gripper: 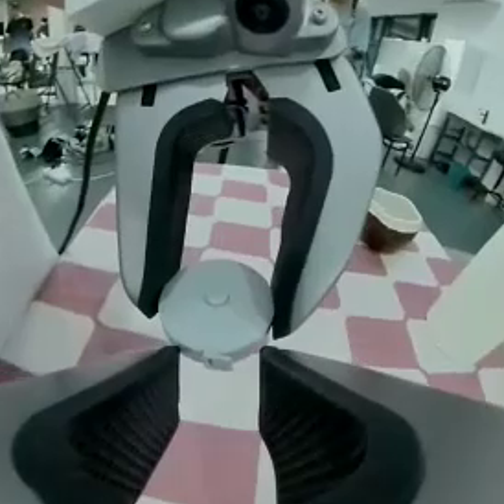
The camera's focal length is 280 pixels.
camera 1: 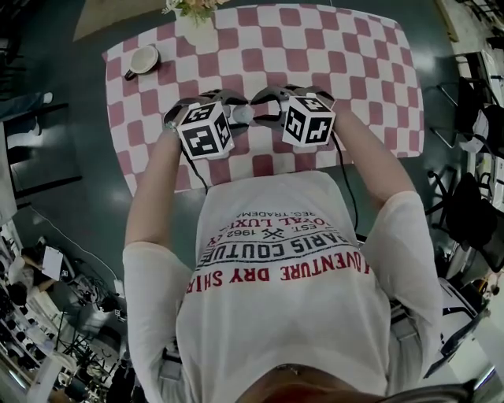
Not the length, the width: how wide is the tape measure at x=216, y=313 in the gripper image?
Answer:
4.9 cm
